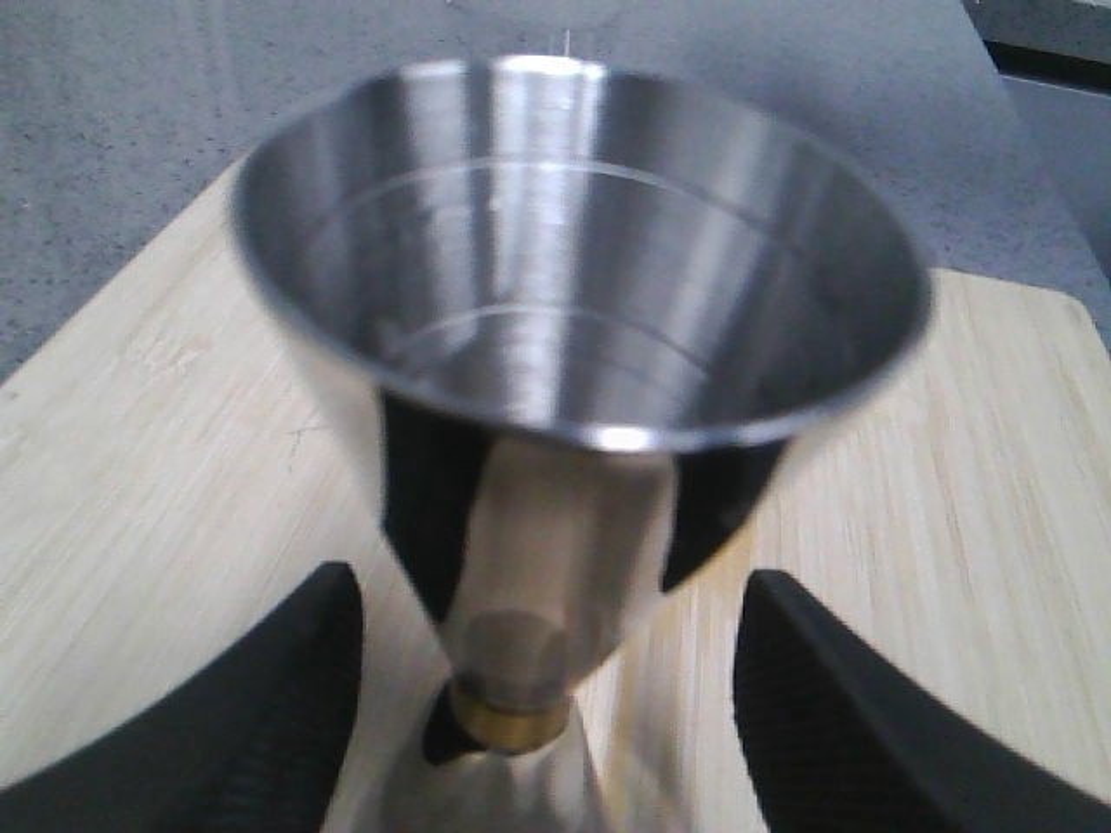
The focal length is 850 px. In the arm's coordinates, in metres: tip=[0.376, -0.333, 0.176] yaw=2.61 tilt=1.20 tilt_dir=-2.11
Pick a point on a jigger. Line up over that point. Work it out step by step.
Jigger: pixel (577, 294)
Going straight down, the gripper lands at: (553, 625)
Offset right in the picture ~ -0.002 m
Offset up in the picture ~ 0.003 m
Picture right, in the arm's axes = (cos(yaw), sin(yaw)) = (cos(2.61), sin(2.61)) = (-0.862, 0.507)
Picture up, in the arm's axes = (-sin(yaw), cos(yaw)) = (-0.507, -0.862)
Move = offset right * picture right + offset up * picture up = -0.002 * (-0.862, 0.507) + 0.003 * (-0.507, -0.862) = (0.000, -0.004) m
New position = tip + move = (0.376, -0.333) + (0.000, -0.004) = (0.376, -0.337) m
Distance to move = sqrt(0.000**2 + (-0.004)**2) = 0.004 m
Already lined up (within 0.02 m)? 0.004 < 0.02, so yes
